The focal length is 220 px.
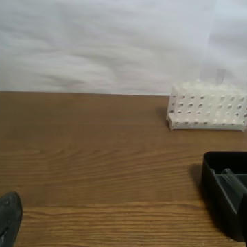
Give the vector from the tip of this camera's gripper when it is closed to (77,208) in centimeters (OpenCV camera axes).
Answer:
(-6.3, 7.8, 20.1)

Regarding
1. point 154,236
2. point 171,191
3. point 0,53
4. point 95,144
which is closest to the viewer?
point 154,236

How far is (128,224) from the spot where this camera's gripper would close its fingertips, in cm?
20.7

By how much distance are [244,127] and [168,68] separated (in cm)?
24.8

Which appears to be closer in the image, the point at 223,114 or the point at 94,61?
the point at 223,114

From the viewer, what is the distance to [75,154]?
0.395 meters

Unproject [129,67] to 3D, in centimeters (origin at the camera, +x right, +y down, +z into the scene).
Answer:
(1.6, -15.3, 60.0)

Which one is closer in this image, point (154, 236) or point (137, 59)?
point (154, 236)

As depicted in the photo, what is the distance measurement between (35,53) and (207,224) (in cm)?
53.0

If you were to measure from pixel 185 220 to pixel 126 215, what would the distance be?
8.0 cm

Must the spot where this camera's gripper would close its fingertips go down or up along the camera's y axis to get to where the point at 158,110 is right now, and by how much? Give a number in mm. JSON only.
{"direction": "up", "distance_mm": 70}

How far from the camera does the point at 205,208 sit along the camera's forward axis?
0.310 m

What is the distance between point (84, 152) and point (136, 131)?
0.125 meters

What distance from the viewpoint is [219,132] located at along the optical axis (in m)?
0.492

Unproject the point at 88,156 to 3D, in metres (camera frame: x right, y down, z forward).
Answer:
(-0.060, 0.058, 0.391)

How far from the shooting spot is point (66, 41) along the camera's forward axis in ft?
1.815

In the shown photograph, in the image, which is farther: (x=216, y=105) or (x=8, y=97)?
(x=8, y=97)

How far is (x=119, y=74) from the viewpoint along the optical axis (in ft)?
2.000

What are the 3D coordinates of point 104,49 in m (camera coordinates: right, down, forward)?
(-0.048, -0.189, 0.572)

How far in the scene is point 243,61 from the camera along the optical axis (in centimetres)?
61.8

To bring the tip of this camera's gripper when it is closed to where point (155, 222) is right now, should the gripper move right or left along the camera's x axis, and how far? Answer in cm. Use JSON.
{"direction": "right", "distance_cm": 3.9}

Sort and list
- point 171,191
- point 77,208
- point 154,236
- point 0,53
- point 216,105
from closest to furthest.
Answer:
point 154,236 → point 77,208 → point 171,191 → point 216,105 → point 0,53

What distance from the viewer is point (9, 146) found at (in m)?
0.403

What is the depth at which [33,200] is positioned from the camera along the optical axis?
305 mm

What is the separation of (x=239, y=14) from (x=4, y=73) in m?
0.622

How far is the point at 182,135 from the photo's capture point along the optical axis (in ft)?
1.542

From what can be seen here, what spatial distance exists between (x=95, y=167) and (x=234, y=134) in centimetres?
32.3
